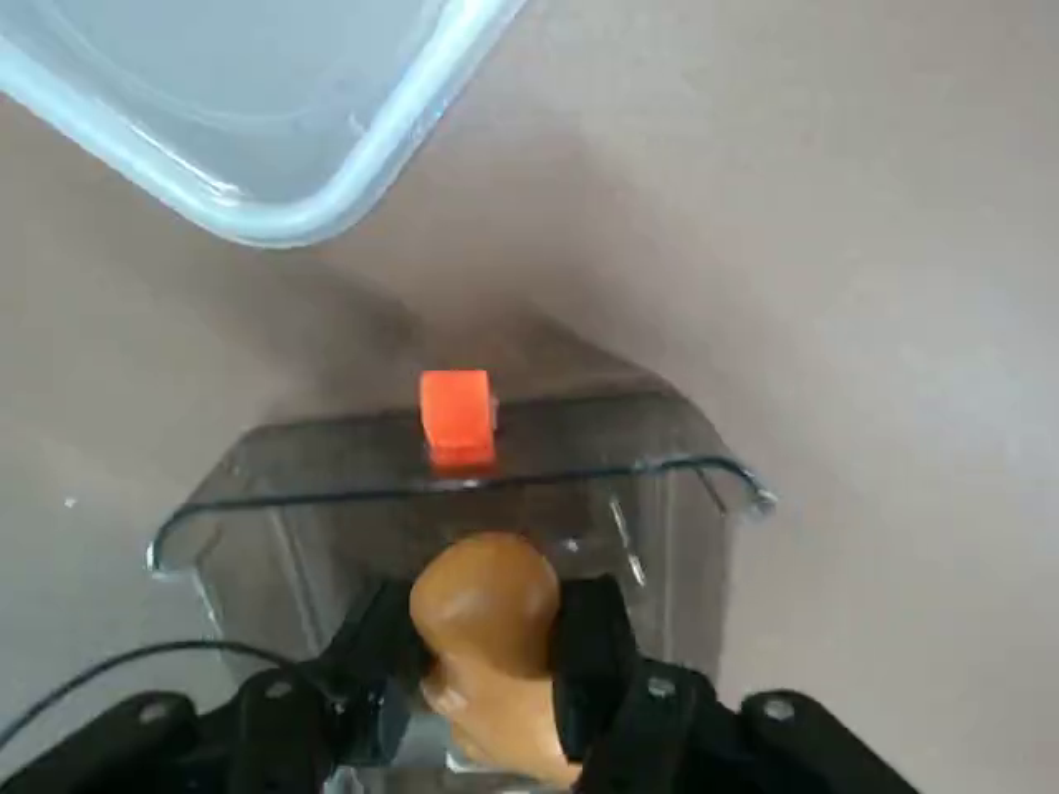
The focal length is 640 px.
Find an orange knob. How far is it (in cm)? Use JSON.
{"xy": [455, 416], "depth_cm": 14.0}
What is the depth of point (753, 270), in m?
0.160
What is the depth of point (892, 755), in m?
0.247
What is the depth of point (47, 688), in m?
0.208
